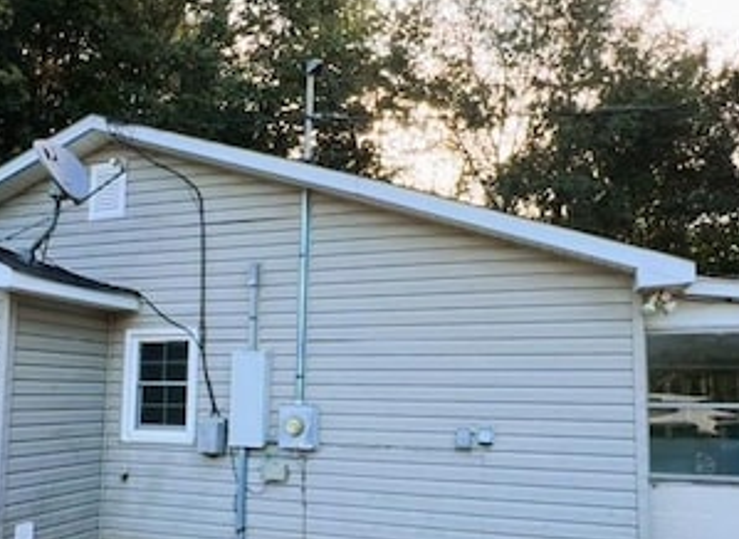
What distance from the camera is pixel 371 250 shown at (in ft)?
21.6

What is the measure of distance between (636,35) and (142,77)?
1135cm

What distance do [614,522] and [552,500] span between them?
1.67 feet

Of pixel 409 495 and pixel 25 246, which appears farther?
pixel 25 246

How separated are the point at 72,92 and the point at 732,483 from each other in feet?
43.6

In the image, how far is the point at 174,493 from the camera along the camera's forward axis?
6.62 metres

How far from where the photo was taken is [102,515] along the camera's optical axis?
6.73 metres

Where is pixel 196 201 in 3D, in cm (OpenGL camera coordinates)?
(-182, 68, -719)

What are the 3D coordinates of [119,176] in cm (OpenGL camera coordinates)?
(-275, 99, -753)

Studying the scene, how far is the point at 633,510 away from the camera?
5.63 meters

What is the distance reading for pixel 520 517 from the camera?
5.82m

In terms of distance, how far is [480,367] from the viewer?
611cm

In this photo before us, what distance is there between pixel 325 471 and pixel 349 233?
7.44ft

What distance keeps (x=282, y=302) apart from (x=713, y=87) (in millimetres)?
13441

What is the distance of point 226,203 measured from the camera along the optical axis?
709 centimetres

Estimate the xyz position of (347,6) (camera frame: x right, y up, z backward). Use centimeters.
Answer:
(-57, 596, -1641)

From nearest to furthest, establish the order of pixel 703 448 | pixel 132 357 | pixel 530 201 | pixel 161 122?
pixel 703 448 < pixel 132 357 < pixel 161 122 < pixel 530 201

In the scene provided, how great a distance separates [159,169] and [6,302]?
230 cm

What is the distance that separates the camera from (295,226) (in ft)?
22.4

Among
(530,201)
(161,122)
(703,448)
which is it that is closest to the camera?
(703,448)

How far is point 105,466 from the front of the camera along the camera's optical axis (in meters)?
6.84

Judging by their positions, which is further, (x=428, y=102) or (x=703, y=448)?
(x=428, y=102)
